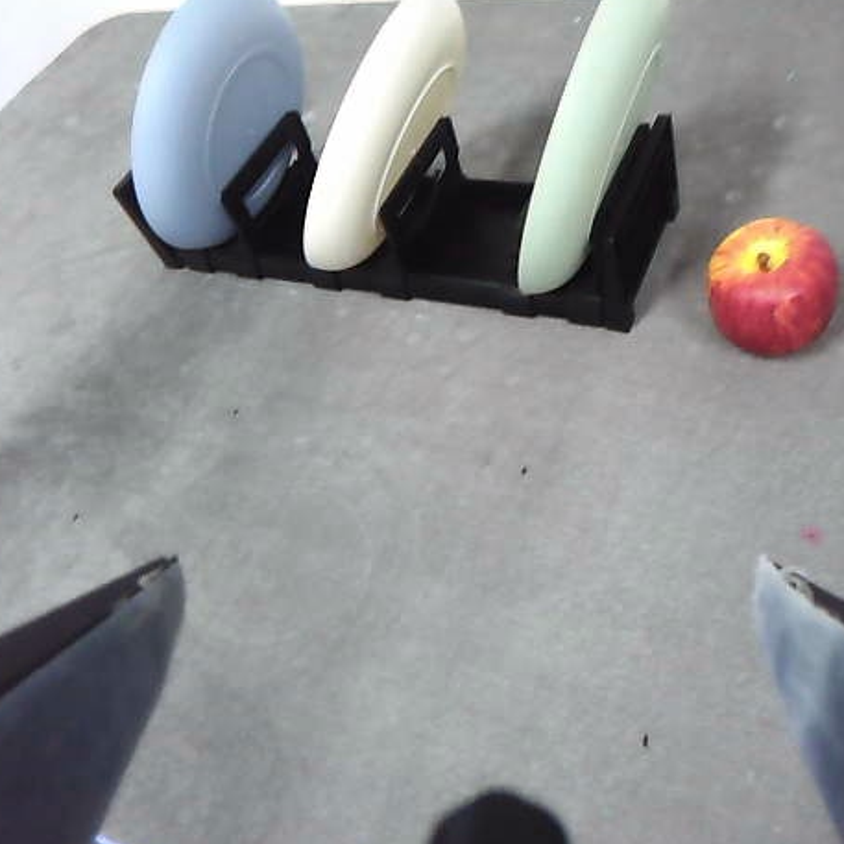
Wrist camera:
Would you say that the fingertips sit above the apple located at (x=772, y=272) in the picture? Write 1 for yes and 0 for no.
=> 0
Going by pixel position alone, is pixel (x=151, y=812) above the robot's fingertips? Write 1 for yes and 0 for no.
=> 0
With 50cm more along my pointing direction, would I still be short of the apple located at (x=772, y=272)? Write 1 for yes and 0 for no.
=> 0
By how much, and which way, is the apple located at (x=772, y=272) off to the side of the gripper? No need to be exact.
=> 15cm right
